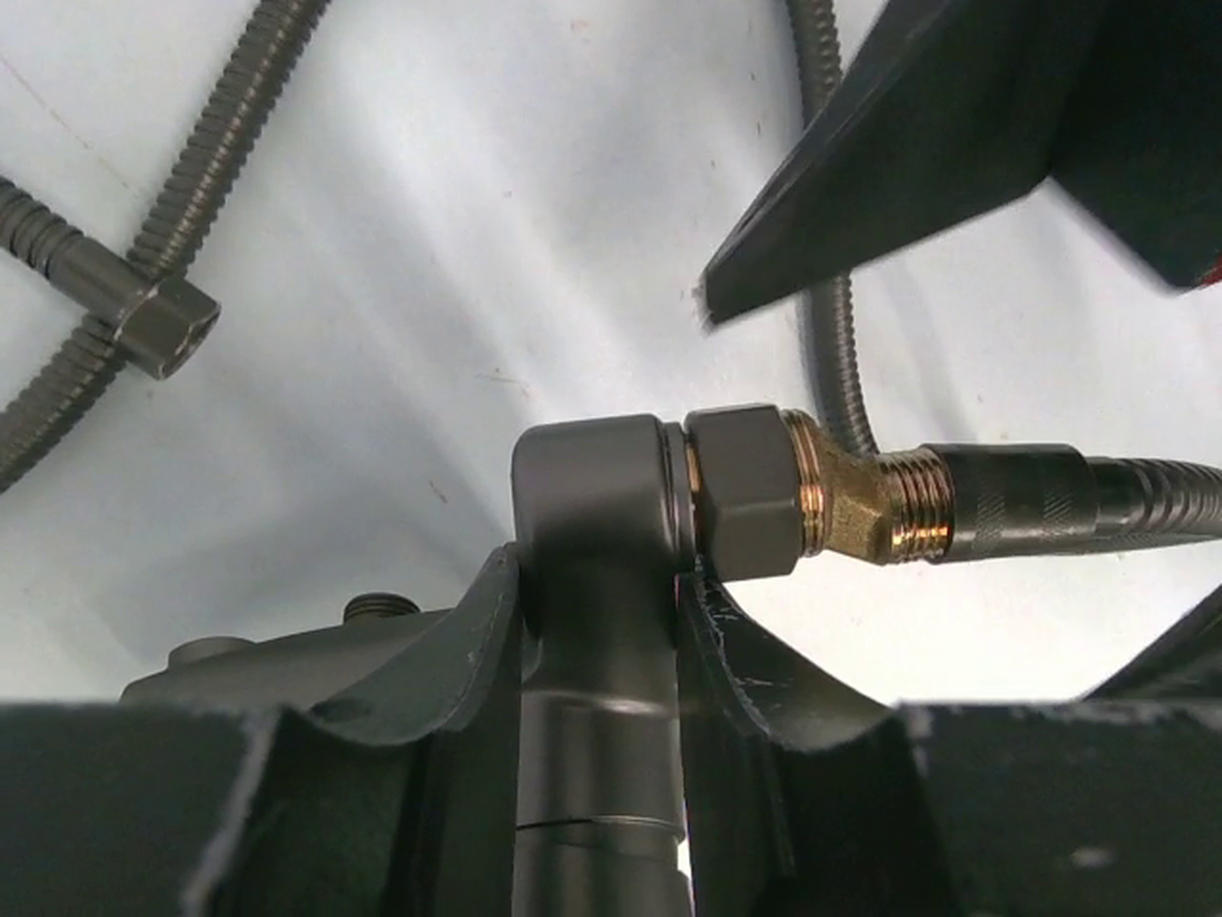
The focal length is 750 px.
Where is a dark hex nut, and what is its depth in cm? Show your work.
Position in the image: (749, 511)
Endpoints: (737, 409), (757, 578)
Apparent span = √((757 - 737)² + (578 - 409)²) = 170 px
Real span ≈ 2.9 cm
Distance from the camera = focal length × real span / apparent span = 750 × 2.9 / 170 = 12.8 cm
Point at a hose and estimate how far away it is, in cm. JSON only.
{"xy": [86, 363], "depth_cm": 18.2}
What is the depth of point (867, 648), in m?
0.29
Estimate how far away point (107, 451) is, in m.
0.20
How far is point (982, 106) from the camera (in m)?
0.13
